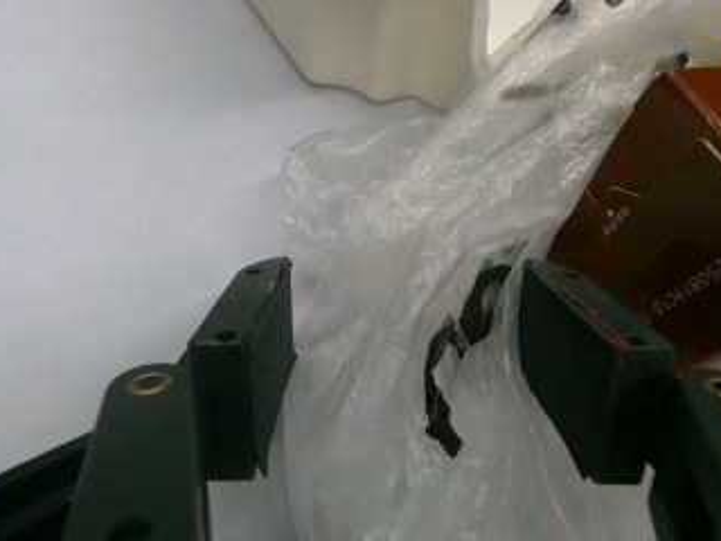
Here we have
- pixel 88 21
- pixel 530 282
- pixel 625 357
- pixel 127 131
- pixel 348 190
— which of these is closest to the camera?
pixel 625 357

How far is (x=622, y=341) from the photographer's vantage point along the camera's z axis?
64 millimetres

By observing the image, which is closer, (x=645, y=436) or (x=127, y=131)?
(x=645, y=436)

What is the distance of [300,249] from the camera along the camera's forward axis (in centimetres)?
10.5

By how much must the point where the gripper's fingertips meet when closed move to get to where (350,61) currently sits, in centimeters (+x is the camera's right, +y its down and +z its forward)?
(-1.2, -6.9, 3.0)

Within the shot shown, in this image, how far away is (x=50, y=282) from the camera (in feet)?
0.363

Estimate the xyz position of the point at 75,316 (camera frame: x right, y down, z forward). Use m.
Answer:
(-0.063, 0.010, 0.107)

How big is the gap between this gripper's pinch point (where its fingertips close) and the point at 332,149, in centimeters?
4.5

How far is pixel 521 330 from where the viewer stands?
0.294 feet

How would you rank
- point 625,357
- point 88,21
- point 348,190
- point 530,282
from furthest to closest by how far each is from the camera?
point 88,21, point 348,190, point 530,282, point 625,357

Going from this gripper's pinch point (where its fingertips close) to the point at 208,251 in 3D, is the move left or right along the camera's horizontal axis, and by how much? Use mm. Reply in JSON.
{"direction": "left", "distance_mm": 46}

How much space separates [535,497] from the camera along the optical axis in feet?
0.279

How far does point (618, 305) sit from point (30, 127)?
0.491 ft

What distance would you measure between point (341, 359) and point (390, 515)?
0.027m

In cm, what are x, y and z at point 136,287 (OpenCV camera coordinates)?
(-5.2, 0.4, 11.2)

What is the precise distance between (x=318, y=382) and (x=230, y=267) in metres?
0.043

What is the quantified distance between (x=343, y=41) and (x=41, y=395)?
0.114 meters

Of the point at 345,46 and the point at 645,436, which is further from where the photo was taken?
the point at 345,46

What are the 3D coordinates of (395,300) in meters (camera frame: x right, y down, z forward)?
(0.007, 0.006, 0.094)

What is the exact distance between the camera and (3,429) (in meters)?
0.093

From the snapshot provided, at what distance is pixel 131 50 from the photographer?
0.155m

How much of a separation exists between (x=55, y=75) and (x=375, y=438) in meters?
0.142

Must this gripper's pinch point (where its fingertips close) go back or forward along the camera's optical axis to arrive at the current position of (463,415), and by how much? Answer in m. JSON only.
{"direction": "back", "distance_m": 0.024}

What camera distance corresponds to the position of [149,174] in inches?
5.12

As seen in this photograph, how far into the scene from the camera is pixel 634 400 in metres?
0.064

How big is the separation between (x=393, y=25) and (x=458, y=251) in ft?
0.229
